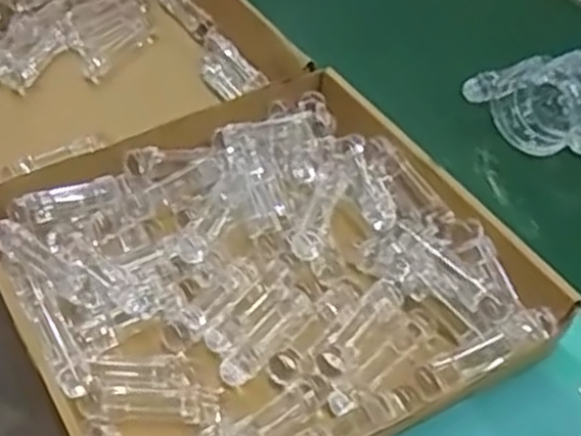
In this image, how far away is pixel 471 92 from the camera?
2.383 ft

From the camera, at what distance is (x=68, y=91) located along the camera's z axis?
691 millimetres

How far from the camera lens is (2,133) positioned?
25.71 inches

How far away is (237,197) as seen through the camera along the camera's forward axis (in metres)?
0.59

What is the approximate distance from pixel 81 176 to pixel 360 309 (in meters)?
0.22

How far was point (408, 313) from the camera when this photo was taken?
0.54m

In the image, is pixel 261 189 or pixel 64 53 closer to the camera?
pixel 261 189

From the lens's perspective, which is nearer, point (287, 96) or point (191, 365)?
point (191, 365)

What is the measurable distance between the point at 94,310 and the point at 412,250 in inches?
8.69

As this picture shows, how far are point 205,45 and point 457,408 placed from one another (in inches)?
15.78

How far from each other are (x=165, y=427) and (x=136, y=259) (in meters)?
0.13

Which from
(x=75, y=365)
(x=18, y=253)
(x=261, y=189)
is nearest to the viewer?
(x=75, y=365)

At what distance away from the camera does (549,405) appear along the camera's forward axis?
1.730ft

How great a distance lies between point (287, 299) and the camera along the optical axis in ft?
1.76

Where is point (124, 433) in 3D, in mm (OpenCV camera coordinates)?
(-102, 133, 470)

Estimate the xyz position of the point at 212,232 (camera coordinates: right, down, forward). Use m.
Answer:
(-0.058, 0.011, 0.561)

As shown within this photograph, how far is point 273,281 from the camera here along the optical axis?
1.808ft

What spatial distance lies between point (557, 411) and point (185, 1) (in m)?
0.50

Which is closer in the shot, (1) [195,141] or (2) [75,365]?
(2) [75,365]

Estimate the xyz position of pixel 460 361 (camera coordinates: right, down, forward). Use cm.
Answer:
(10.2, 8.9, 51.5)

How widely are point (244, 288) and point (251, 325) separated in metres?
0.03

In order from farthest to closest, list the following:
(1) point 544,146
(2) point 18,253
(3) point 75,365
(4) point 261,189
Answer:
(1) point 544,146, (4) point 261,189, (2) point 18,253, (3) point 75,365

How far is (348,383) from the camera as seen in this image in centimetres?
50.2
